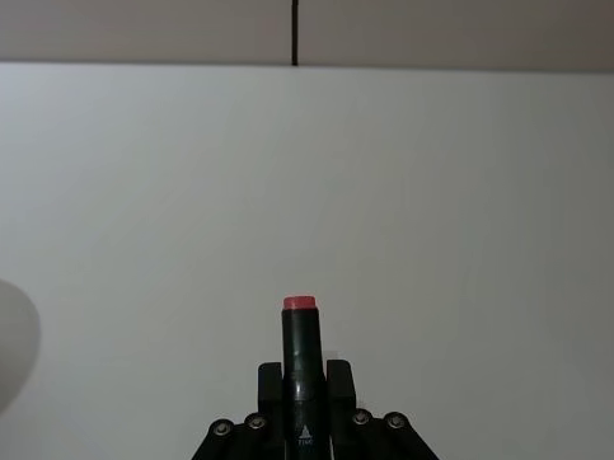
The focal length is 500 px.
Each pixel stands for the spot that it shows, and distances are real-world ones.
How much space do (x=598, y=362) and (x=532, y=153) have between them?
5.85 inches

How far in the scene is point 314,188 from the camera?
328 millimetres

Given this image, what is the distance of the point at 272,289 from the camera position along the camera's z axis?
287 mm

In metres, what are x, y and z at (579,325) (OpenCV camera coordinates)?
(0.153, 0.054, 0.284)

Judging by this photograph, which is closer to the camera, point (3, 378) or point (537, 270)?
point (3, 378)

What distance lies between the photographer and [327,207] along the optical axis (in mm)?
320

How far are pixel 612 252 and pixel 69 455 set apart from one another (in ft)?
1.066

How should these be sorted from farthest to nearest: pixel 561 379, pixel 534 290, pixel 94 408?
pixel 534 290 > pixel 561 379 > pixel 94 408

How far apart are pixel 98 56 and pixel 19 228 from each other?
158 millimetres

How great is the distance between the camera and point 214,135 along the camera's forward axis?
350 millimetres

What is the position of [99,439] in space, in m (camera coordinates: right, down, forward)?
(-0.100, 0.101, 0.237)

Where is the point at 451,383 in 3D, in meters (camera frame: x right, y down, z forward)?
(0.075, 0.080, 0.263)

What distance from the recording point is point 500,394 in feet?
0.857

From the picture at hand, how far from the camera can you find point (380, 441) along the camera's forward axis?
13.0 cm

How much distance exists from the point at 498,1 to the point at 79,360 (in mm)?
348

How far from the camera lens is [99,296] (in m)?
0.278

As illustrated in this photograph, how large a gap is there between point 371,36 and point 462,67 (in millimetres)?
78

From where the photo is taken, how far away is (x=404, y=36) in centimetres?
36.8

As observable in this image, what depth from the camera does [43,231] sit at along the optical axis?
30.1 centimetres

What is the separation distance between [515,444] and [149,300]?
205 mm

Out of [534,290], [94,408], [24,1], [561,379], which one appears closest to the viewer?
[94,408]

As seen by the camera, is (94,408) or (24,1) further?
(24,1)

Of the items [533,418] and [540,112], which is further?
[540,112]
